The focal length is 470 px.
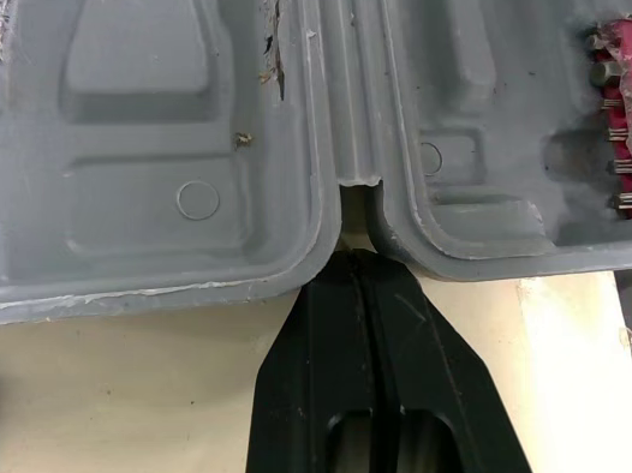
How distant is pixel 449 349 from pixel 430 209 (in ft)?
0.103

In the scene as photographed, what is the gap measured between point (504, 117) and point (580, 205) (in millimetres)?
27

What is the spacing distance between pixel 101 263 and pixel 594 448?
10.9 centimetres

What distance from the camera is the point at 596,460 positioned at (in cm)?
10.5

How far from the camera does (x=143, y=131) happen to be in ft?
0.282

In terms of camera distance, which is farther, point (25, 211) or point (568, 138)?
point (568, 138)

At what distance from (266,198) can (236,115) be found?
18 mm

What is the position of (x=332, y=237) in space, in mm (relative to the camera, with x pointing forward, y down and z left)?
(78, 0, -3)

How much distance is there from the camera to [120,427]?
0.083m

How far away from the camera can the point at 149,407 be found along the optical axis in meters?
0.084

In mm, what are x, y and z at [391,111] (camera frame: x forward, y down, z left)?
(84, -22, -13)

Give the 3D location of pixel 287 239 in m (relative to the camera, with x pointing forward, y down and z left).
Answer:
(0.078, 0.001, 0.005)

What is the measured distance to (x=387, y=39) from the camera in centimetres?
8.7

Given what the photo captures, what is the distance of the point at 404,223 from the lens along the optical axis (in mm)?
80

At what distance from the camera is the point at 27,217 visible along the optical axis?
3.15 inches

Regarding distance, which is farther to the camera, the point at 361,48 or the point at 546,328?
the point at 546,328

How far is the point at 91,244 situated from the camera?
3.19 inches

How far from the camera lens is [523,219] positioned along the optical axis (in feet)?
0.311

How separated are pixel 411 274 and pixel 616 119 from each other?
0.227 feet

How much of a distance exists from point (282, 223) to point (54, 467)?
57 mm

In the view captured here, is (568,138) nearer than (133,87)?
No
